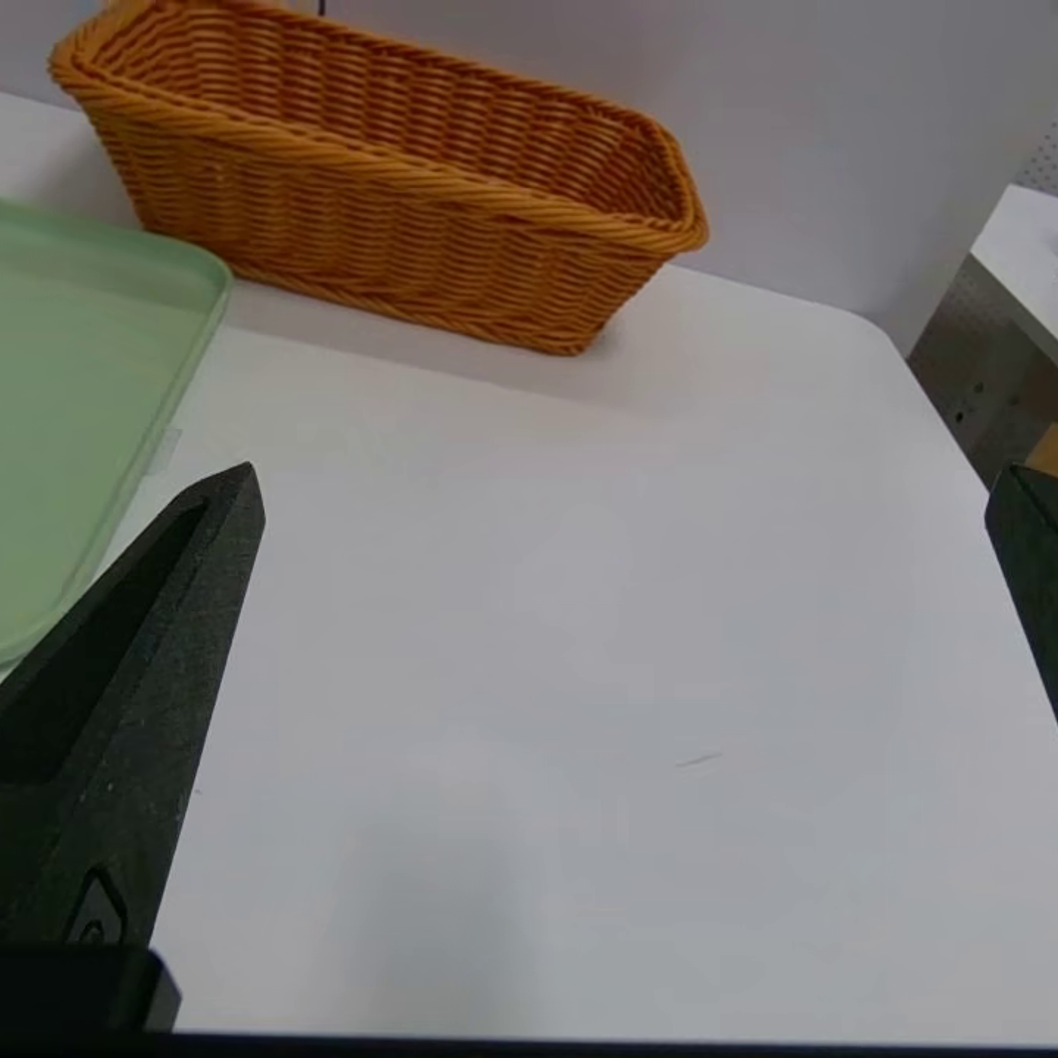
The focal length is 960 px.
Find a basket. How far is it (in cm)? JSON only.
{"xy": [431, 188], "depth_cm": 39.8}
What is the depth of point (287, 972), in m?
0.224
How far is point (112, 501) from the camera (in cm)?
32.0
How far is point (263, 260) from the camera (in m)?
0.454
